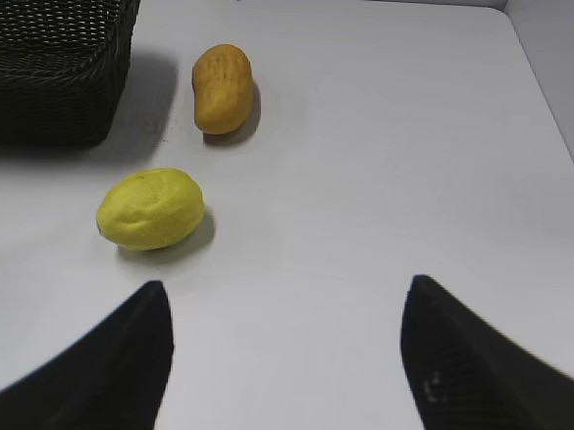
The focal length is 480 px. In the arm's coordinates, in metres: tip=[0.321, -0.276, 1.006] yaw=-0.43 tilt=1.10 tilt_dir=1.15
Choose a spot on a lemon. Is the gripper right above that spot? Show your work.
Lemon: pixel (151, 207)
Where the gripper would land: below the picture
Offset right in the picture ≈ -0.105 m
Offset up in the picture ≈ 0.181 m
Picture right, in the arm's axes = (cos(yaw), sin(yaw)) = (cos(-0.43), sin(-0.43)) = (0.909, -0.417)
Picture up, in the arm's axes = (-sin(yaw), cos(yaw)) = (0.417, 0.909)
Move = offset right * picture right + offset up * picture up = -0.105 * (0.909, -0.417) + 0.181 * (0.417, 0.909) = (-0.020, 0.208) m
Goal = tip + move = (0.321, -0.276) + (-0.020, 0.208) = (0.301, -0.068) m
Distance to move = sqrt((-0.020)^2 + 0.208^2) = 0.209 m
Lined up (within 0.02 m)? 0.209 >= 0.02, so no
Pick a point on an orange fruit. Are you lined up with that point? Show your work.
Orange fruit: pixel (223, 88)
Where the gripper would land: below the picture
Offset right in the picture ≈ -0.063 m
Offset up in the picture ≈ 0.335 m
Picture right, in the arm's axes = (cos(yaw), sin(yaw)) = (cos(-0.43), sin(-0.43)) = (0.909, -0.417)
Picture up, in the arm's axes = (-sin(yaw), cos(yaw)) = (0.417, 0.909)
Move = offset right * picture right + offset up * picture up = -0.063 * (0.909, -0.417) + 0.335 * (0.417, 0.909) = (0.082, 0.331) m
Goal = tip + move = (0.321, -0.276) + (0.082, 0.331) = (0.403, 0.055) m
Distance to move = sqrt(0.082^2 + 0.331^2) = 0.341 m
Lined up (within 0.02 m)? 0.341 >= 0.02, so no
